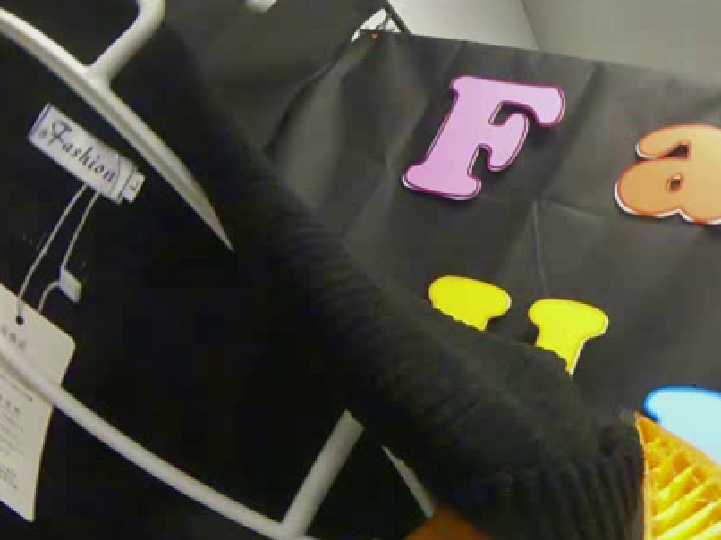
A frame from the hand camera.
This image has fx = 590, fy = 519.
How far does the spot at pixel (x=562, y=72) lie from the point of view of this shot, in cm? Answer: about 115 centimetres
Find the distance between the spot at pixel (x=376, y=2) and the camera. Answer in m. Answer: about 1.49 metres
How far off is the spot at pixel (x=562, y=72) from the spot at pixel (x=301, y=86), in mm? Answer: about 660 millimetres
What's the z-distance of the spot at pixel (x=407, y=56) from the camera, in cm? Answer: about 138 centimetres
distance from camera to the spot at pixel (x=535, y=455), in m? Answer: about 0.11 metres
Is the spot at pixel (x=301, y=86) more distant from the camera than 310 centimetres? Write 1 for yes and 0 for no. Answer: 0
